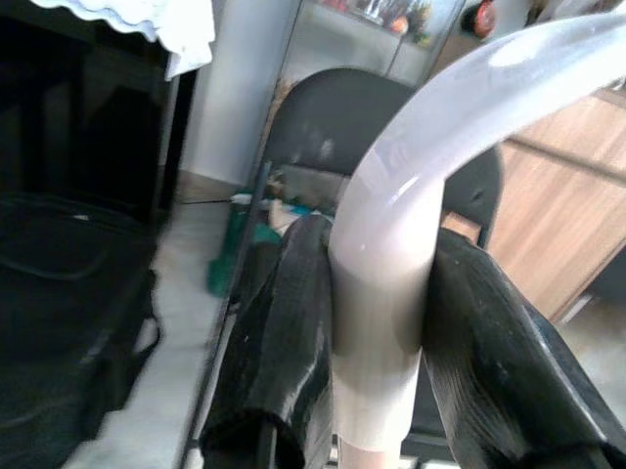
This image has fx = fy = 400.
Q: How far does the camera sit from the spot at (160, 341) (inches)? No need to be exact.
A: 35 in
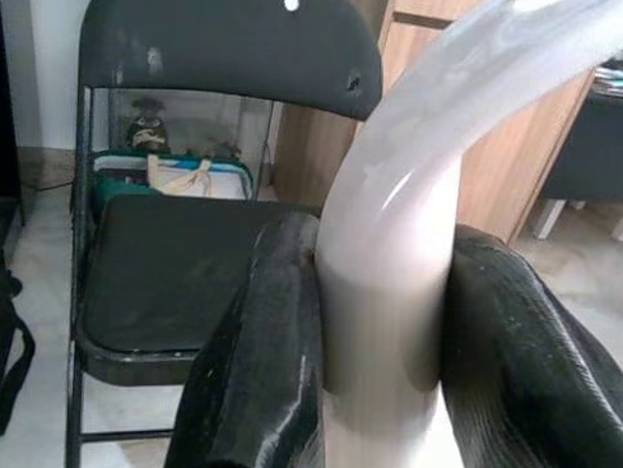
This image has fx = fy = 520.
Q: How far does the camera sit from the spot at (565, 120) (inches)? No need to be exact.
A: 49 in
